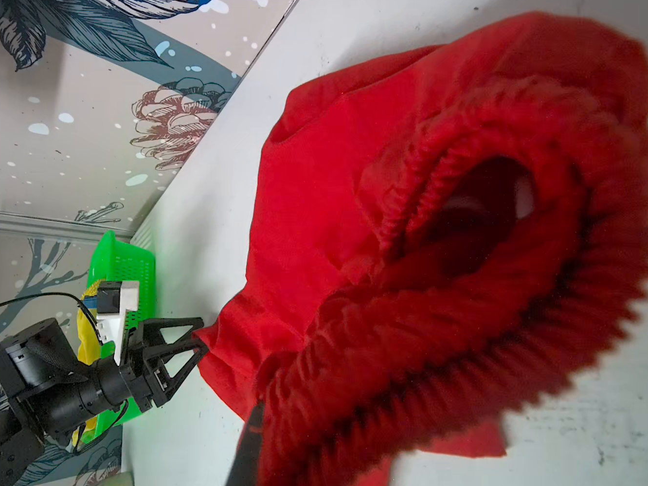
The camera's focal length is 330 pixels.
> How far does point column 185, row 37 lie from the point of view of this shot?
Around 44.3cm.
> what depth is point column 314, row 51 at
I'd estimate 35.2cm.
> Could you work out the distance between point column 560, row 436 and point column 525, row 481?
It's about 3.0cm.
> What is the distance between point column 314, row 51 and point column 606, row 448, measured point to point?
About 36.2cm apart.
> Between point column 357, row 45 and point column 525, row 481, which is nearer the lens?
Point column 525, row 481 is nearer.
> For this image, determine the depth of point column 560, row 436.
Its depth is about 18.2cm.
